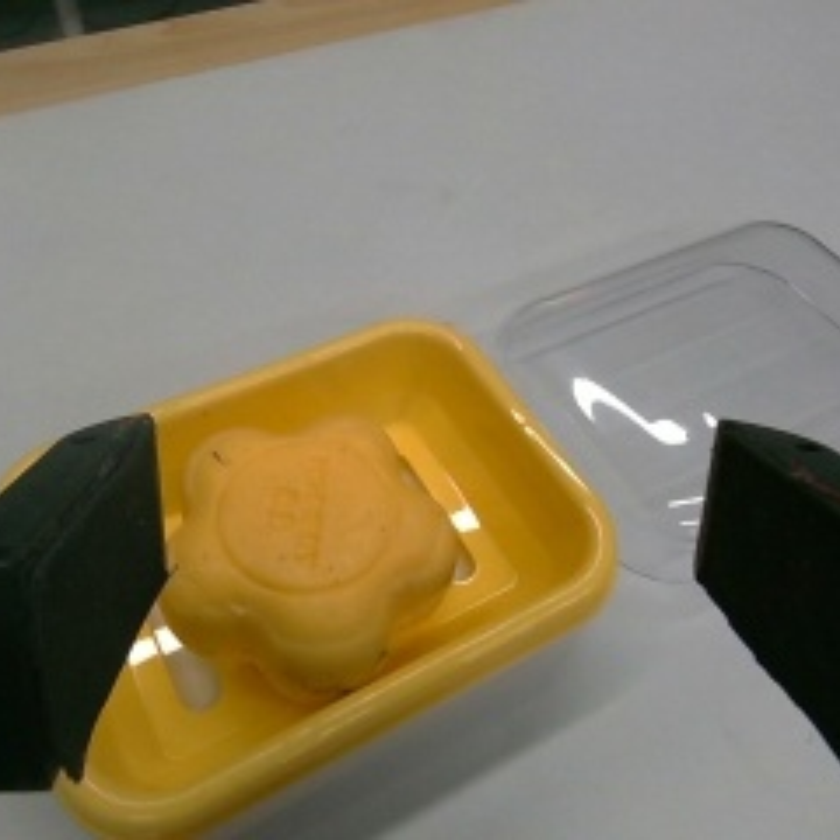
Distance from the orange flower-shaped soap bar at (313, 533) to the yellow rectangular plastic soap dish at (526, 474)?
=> I'd say 62 millimeters.
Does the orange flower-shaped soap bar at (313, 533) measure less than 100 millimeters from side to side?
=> yes
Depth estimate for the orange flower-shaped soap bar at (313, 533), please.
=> It's about 157 millimeters away.
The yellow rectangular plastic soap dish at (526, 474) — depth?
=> That's 189 millimeters.
